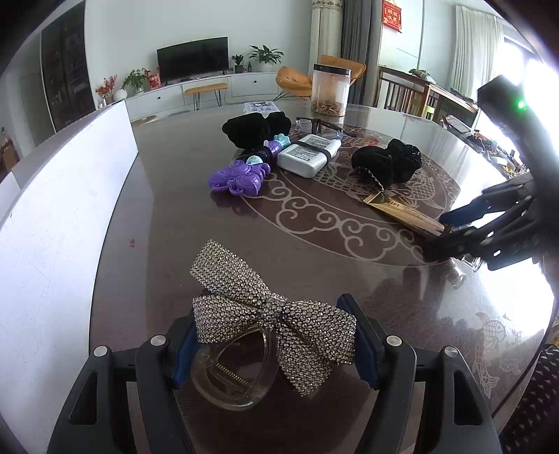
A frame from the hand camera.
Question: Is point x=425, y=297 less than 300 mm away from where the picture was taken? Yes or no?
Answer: Yes

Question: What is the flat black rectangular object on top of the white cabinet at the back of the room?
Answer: It is a television or monitor screen.

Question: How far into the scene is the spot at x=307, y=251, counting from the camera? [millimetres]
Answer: Approximately 159 mm

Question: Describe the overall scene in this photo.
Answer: A dark tabletop with a decorative pattern holds a sparkly bow-shaped accessory near black gripper fingers, along with black and purple scrunchie-like items, glasses and a clear container. Another black robotic gripper reaches in from the right. Behind the table is a bright room with a white cabinet, a screen, plants, chairs and curtains.

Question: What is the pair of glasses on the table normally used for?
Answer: Helping someone see

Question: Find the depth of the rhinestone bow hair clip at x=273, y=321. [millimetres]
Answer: Approximately 94 mm

